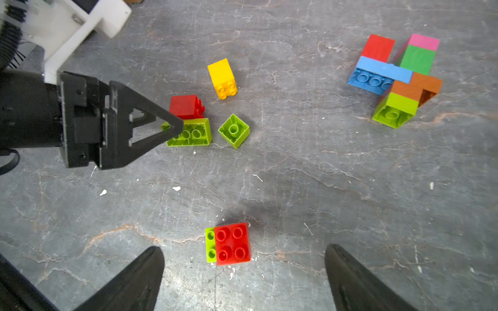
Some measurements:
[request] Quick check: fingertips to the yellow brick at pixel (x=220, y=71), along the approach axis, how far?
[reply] Looking down the gripper's axis, the fingertips are behind the yellow brick at pixel (x=220, y=71) by 221 mm.
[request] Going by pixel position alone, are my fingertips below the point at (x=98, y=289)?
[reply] No.
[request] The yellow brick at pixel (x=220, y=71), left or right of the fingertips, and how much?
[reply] Laterally, the yellow brick at pixel (x=220, y=71) lies away from the gripper tips by 37 mm left.
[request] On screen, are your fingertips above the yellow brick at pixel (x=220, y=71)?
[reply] No.
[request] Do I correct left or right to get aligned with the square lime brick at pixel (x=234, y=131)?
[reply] Horizontally, the square lime brick at pixel (x=234, y=131) is offset from the gripper to the left.
